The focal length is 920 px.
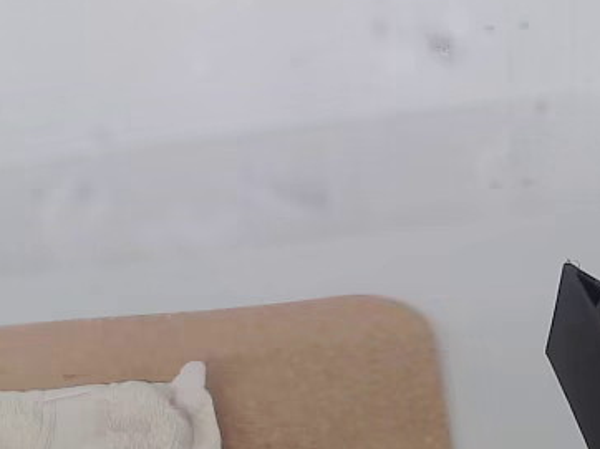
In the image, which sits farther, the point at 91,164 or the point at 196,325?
the point at 91,164

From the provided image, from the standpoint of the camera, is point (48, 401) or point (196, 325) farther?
point (196, 325)

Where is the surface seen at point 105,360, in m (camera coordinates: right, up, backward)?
(-0.096, -0.068, -0.443)

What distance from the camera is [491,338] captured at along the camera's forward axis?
427 millimetres

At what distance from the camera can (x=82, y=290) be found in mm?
503

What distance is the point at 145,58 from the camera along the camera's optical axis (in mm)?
756

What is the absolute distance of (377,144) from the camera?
80.0cm

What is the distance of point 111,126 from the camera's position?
31.24 inches

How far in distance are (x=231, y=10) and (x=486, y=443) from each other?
46.9cm

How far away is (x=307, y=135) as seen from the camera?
796 millimetres

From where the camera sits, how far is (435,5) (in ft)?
2.387

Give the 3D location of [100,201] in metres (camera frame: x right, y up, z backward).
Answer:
(-0.185, 0.021, -0.838)

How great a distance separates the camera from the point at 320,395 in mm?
405

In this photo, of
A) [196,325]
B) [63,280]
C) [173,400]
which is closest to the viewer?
[173,400]

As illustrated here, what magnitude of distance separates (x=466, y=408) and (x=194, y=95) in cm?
46.1

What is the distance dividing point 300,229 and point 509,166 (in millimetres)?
202

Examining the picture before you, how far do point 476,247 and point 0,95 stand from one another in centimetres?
47.7

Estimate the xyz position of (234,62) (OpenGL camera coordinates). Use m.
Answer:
(-0.054, 0.136, -0.758)

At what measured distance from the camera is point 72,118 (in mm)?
788

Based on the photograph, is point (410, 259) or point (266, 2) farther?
point (266, 2)

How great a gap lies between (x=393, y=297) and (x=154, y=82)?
38.4 cm

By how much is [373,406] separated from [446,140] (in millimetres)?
441

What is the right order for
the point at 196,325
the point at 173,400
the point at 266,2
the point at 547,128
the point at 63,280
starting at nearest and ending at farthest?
1. the point at 173,400
2. the point at 196,325
3. the point at 63,280
4. the point at 266,2
5. the point at 547,128
